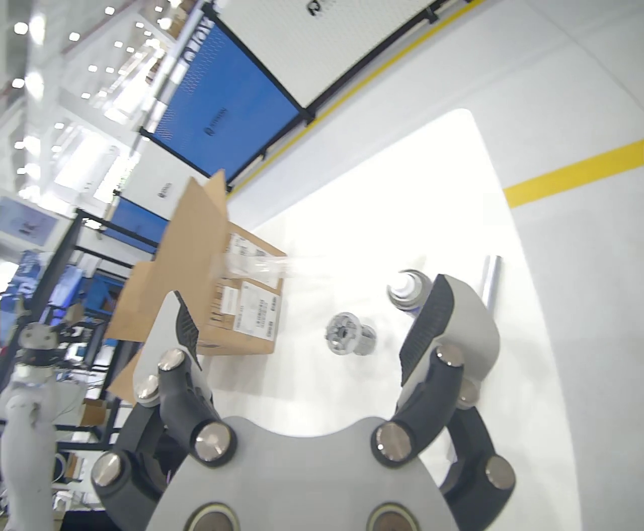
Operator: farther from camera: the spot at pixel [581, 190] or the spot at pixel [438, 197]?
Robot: The spot at pixel [581, 190].
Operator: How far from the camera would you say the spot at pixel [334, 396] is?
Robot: 35.9 cm.
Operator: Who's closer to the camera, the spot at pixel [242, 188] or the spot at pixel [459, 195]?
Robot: The spot at pixel [459, 195].
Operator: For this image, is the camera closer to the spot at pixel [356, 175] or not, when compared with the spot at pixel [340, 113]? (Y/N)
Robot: Y.
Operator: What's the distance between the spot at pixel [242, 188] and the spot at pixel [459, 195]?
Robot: 292.5 cm.
